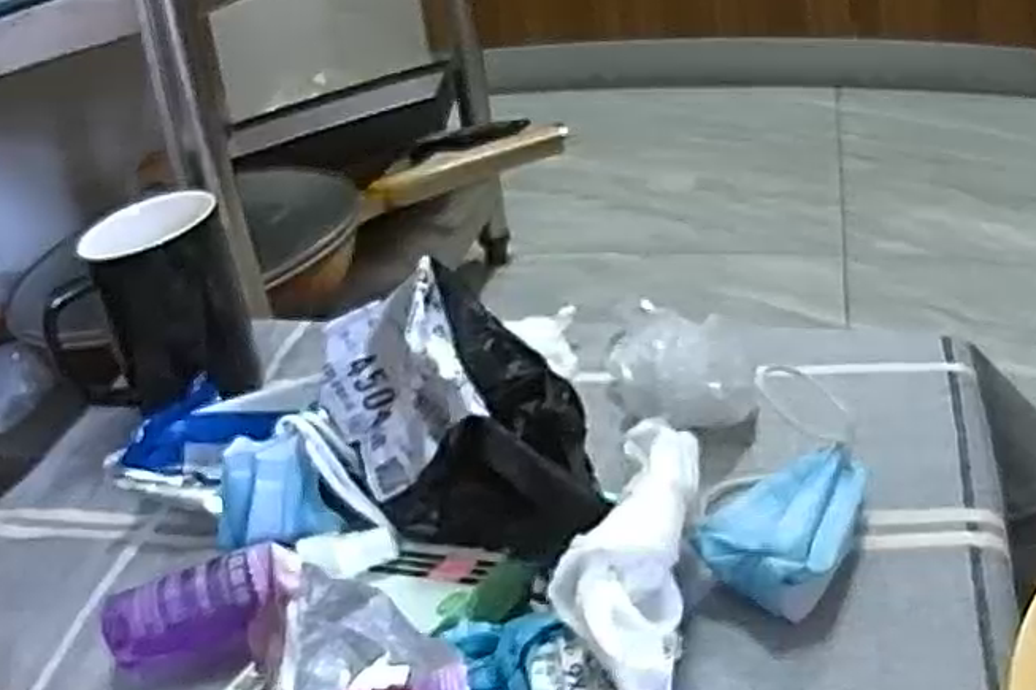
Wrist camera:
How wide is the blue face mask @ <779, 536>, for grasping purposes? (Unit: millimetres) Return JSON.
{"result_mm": 48}
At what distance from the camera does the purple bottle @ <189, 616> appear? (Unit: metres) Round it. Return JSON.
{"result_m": 0.35}
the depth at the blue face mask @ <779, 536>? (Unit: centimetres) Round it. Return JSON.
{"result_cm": 36}
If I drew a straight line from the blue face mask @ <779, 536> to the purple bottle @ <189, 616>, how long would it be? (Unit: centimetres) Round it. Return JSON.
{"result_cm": 23}
